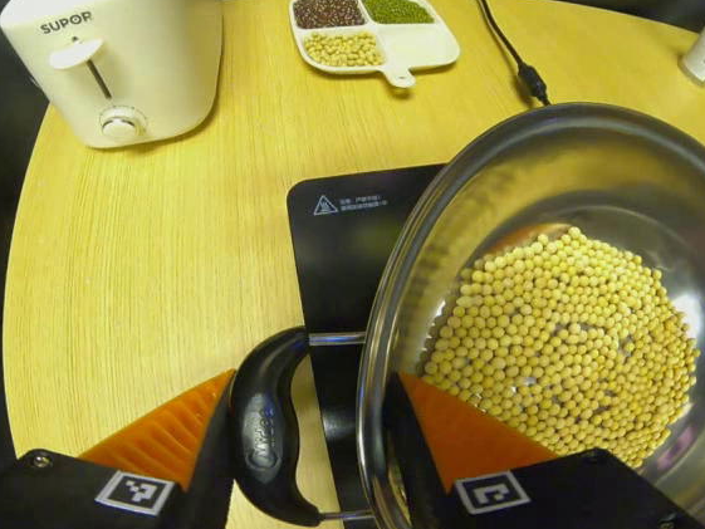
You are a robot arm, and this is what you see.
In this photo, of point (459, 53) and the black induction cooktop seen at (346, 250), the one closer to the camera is the black induction cooktop seen at (346, 250).
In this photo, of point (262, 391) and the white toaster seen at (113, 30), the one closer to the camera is point (262, 391).
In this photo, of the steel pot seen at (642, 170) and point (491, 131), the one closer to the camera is point (491, 131).
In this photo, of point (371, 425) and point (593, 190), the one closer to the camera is point (371, 425).
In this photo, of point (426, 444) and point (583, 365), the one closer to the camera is point (426, 444).
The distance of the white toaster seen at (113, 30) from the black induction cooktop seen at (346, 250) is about 20.2 cm.
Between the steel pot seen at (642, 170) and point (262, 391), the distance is 22.5 cm.
